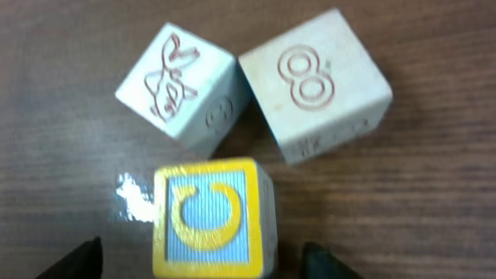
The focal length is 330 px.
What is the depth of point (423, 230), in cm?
9.2
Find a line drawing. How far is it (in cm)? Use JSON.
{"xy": [179, 93], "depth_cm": 9.8}
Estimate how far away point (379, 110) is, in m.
0.085
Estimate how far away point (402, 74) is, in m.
0.106
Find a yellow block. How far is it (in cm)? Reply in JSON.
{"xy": [212, 219], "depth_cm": 8.3}
